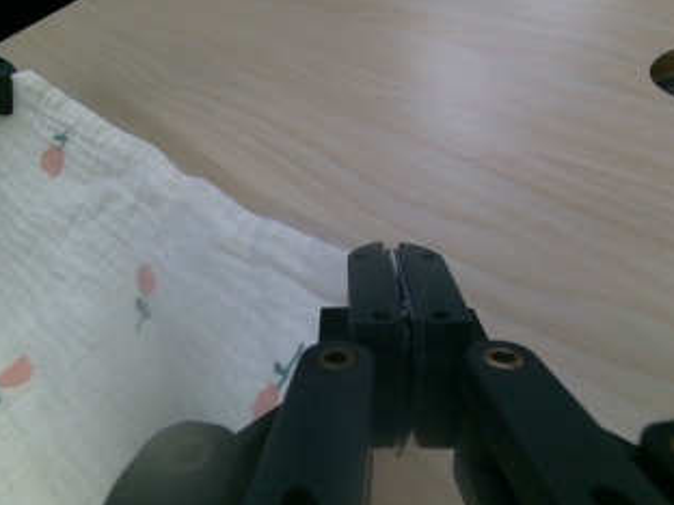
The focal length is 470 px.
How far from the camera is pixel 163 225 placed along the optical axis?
0.694ft

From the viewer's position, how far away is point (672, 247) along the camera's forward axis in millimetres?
170

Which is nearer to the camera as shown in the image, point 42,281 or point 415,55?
point 42,281

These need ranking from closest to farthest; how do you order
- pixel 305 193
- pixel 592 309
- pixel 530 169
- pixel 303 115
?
pixel 592 309
pixel 530 169
pixel 305 193
pixel 303 115

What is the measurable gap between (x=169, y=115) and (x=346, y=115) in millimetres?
123

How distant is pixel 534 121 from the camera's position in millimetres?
228

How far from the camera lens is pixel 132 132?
30.7cm

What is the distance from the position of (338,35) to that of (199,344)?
0.241 m

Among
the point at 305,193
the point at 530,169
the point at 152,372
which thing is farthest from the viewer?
the point at 305,193

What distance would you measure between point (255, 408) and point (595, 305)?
125 millimetres

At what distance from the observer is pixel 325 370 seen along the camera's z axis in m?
0.067

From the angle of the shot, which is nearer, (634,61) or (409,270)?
(409,270)

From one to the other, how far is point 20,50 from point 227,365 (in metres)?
0.441

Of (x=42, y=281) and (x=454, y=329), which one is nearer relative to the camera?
(x=454, y=329)

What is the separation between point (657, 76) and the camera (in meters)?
0.237

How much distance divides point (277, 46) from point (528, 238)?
0.236 metres

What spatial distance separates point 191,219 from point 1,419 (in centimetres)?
11.0

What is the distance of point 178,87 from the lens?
33.0 centimetres

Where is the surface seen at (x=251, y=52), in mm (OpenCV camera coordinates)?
(-61, -143, 337)

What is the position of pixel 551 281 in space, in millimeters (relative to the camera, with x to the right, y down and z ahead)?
(81, 11, 173)

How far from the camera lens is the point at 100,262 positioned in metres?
0.220

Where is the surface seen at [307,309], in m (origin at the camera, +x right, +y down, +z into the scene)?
(-0.010, 0.021, 0.172)

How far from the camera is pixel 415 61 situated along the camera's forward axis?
11.17 inches
